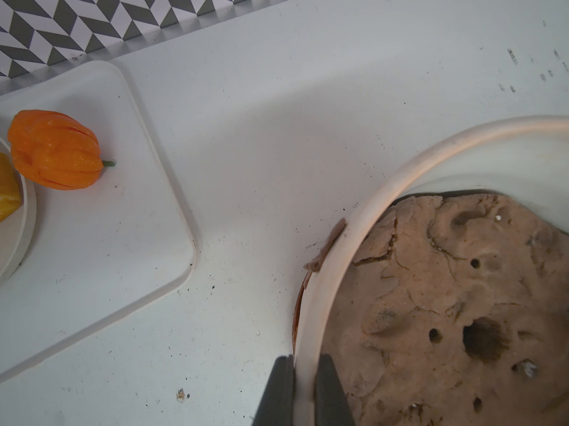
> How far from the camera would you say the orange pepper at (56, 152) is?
204 millimetres
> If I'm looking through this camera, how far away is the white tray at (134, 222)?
241 millimetres
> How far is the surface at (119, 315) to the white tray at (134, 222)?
86 millimetres
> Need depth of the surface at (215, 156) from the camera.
254 millimetres
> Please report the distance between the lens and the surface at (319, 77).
273 millimetres
